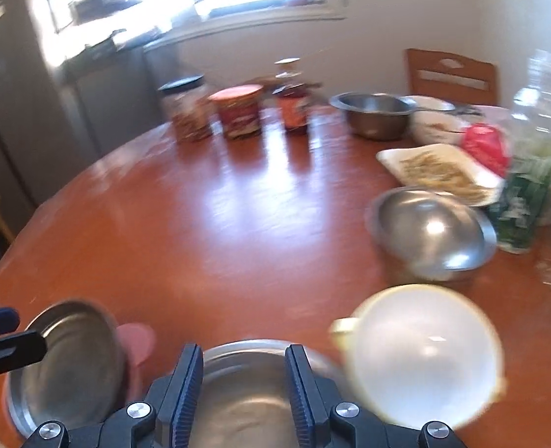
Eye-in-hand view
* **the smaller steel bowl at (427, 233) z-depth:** 26.9 centimeters
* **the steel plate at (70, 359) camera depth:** 20.4 centimeters
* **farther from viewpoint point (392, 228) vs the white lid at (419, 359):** point (392, 228)
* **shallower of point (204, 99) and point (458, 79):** point (204, 99)
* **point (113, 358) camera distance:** 19.9 centimeters
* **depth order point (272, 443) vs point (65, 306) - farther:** point (65, 306)
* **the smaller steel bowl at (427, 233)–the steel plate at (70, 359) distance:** 35.6 centimeters
